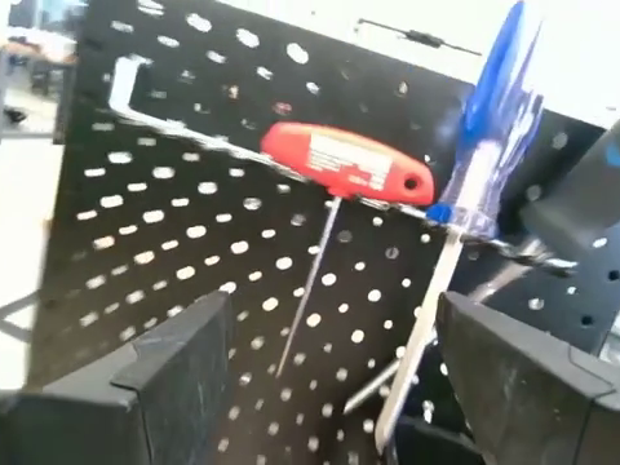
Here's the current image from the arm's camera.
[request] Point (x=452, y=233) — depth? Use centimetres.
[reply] 18.0
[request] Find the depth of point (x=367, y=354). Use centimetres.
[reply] 23.0
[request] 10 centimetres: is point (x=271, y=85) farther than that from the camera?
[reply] yes
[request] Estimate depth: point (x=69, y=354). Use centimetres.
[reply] 25.2
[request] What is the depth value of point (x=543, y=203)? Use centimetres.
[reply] 18.5
